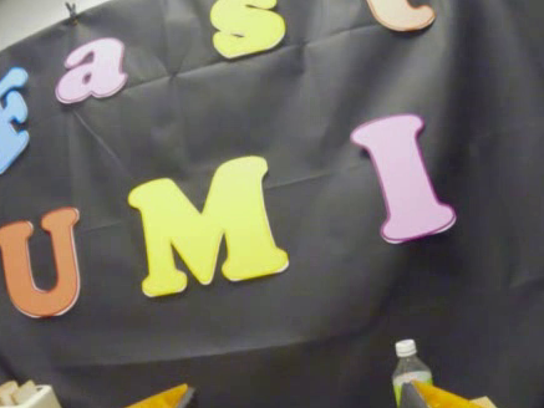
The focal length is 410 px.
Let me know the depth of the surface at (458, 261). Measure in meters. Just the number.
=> 0.771
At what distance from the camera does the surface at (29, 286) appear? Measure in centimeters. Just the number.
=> 90.6
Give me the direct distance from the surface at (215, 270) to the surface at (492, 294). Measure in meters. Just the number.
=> 0.611
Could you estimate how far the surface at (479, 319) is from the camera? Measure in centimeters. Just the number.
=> 73.7
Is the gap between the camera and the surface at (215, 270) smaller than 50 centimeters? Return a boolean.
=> False
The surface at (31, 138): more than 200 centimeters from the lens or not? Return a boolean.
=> False
